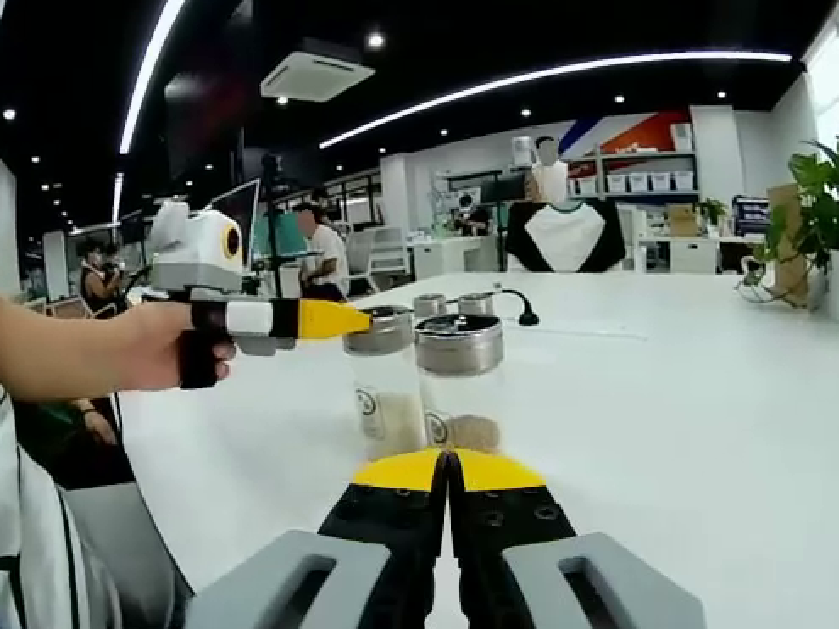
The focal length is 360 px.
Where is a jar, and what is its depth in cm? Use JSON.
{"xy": [460, 348], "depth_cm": 19.6}
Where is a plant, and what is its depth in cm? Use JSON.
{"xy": [712, 209], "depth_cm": 234.7}
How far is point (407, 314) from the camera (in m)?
0.257
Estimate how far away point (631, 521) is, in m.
0.164
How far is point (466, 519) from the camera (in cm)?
6.7
